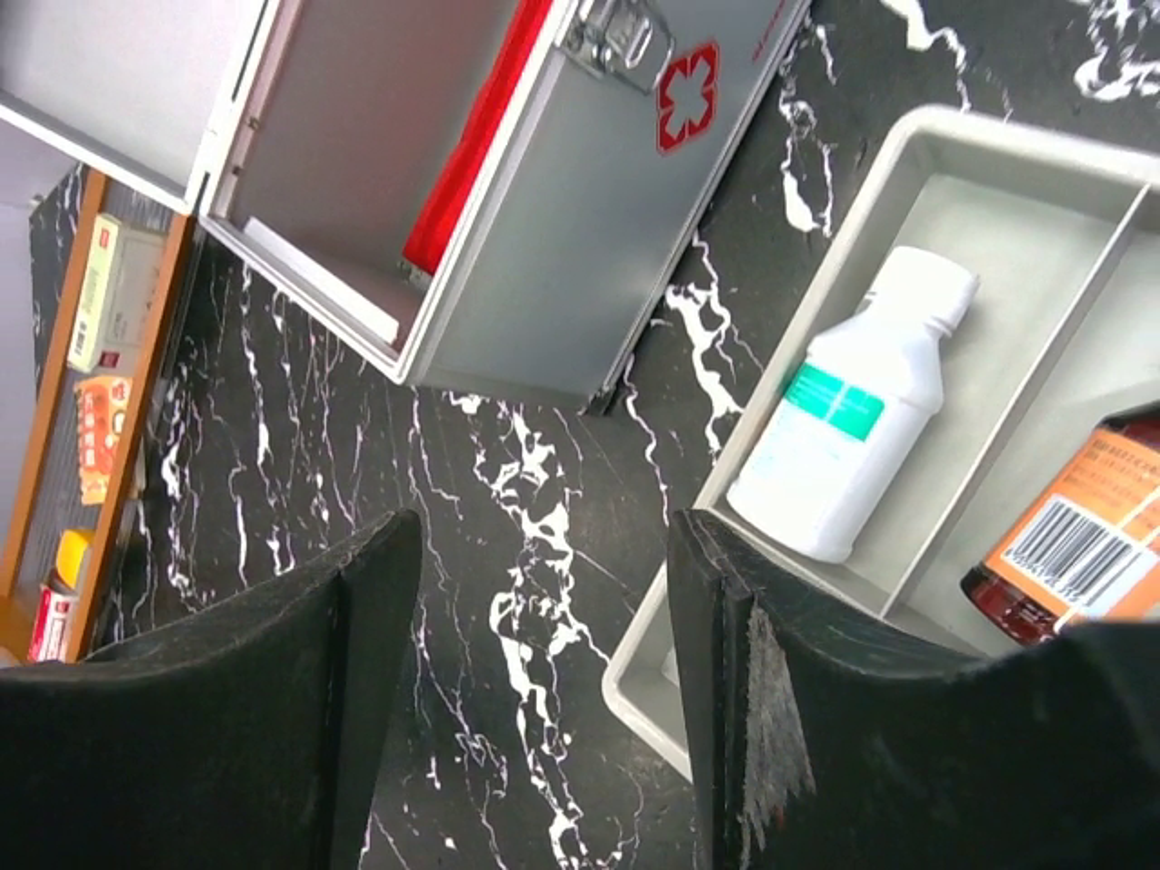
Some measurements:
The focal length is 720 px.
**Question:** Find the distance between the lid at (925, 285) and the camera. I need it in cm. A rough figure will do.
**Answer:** 22cm

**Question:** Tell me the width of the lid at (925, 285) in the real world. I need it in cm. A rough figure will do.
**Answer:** 2cm

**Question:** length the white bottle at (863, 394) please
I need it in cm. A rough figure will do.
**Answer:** 10cm

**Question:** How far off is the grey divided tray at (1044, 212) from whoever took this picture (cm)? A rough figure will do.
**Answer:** 23cm

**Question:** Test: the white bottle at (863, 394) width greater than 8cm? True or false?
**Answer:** False

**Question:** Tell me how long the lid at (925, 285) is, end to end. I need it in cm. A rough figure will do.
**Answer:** 3cm

